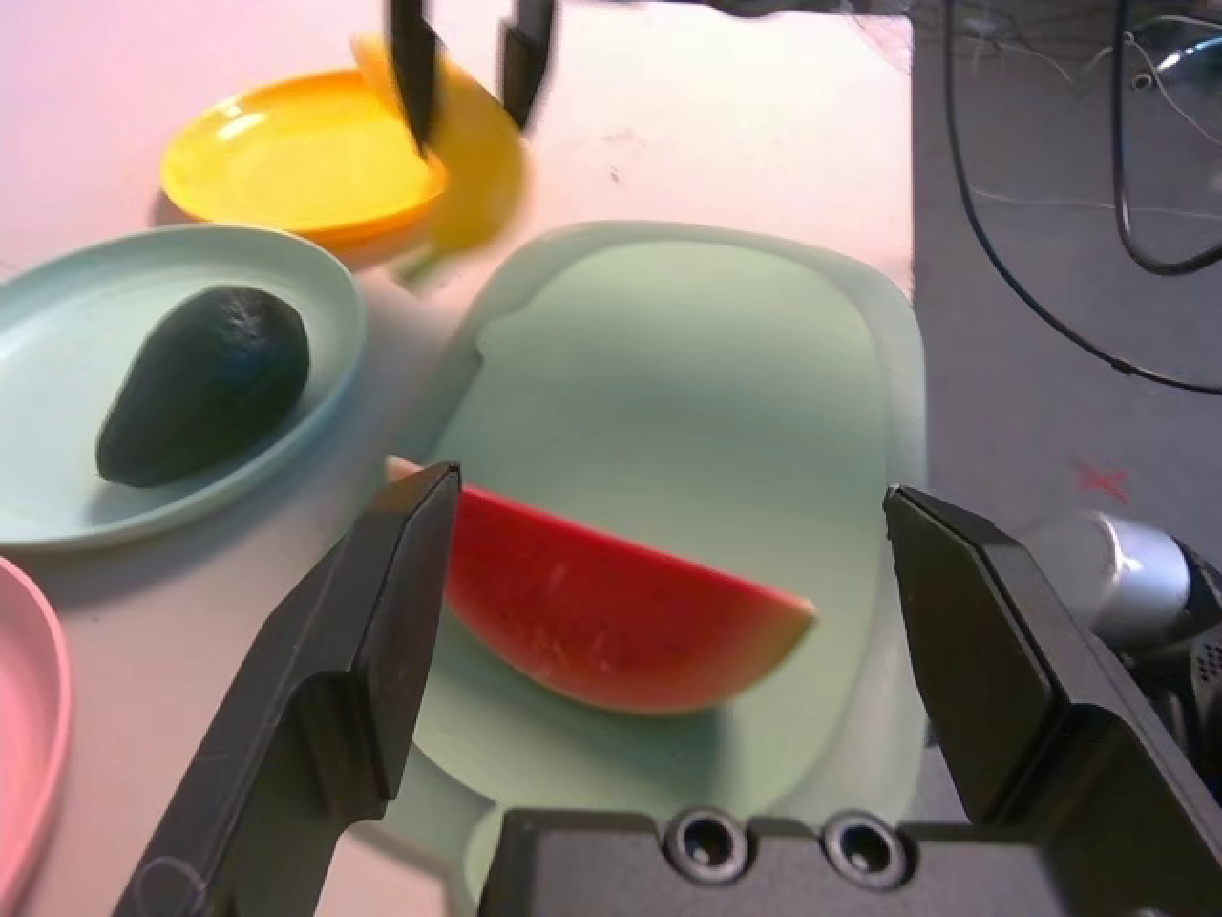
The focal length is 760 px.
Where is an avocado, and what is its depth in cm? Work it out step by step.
Location: (218, 373)
Edges: (163, 484), (260, 291)
Size in the image = √((260 - 163)² + (484 - 291)²) = 216 px
Actual size ≈ 8.4 cm
Distance = focal length · actual size / size in the image = 760 · 8.4 / 216 = 29.6 cm
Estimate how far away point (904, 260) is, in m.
0.391
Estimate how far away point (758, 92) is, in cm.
52.6
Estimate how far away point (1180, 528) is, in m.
1.262
